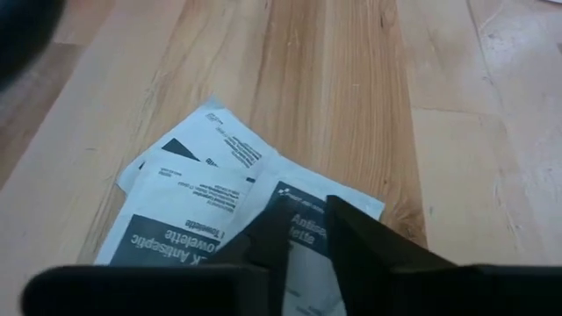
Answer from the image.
Input: which direction should the robot hand go, and how much, to face the white packet at (212, 139) straight on
Measure in centimeters. Return JSON. Use signs: + is right and down.
Output: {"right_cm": -4.2, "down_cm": -2.1}
Input: How far forward until the jaws are level with the white packet at (212, 139)? Measure in centimeters. Return JSON.
Output: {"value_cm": 2.7}
